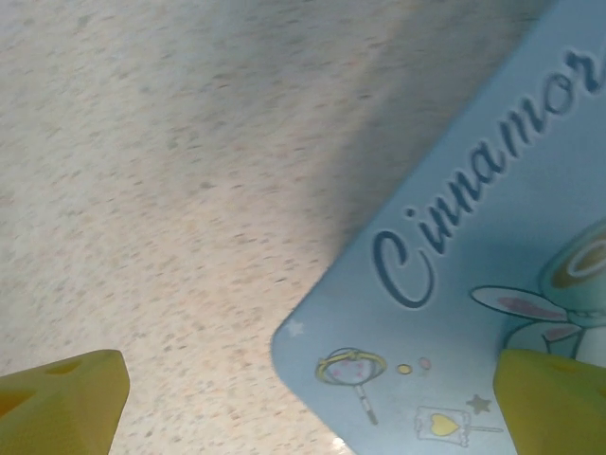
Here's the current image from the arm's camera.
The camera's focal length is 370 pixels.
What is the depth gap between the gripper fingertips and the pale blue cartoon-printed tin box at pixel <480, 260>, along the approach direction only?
0.9 centimetres
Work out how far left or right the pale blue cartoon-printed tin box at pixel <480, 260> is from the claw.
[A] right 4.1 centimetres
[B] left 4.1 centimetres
[A] right 4.1 centimetres
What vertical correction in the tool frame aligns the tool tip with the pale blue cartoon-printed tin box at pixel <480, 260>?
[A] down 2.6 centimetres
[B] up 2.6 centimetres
[B] up 2.6 centimetres
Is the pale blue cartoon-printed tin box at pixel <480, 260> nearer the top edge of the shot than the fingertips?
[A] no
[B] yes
[B] yes
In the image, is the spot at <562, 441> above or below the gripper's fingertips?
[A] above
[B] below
[B] below
